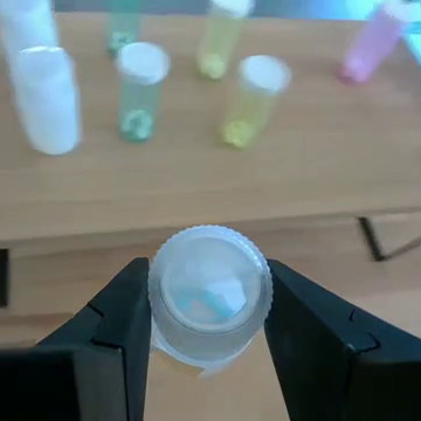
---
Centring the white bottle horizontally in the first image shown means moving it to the right.
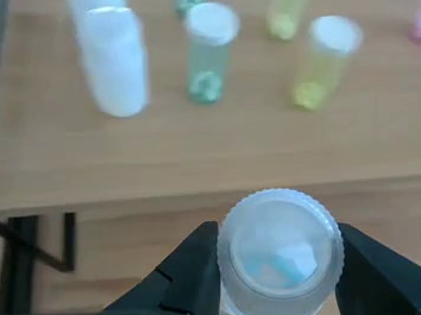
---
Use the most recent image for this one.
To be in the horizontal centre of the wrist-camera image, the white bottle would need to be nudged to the right.
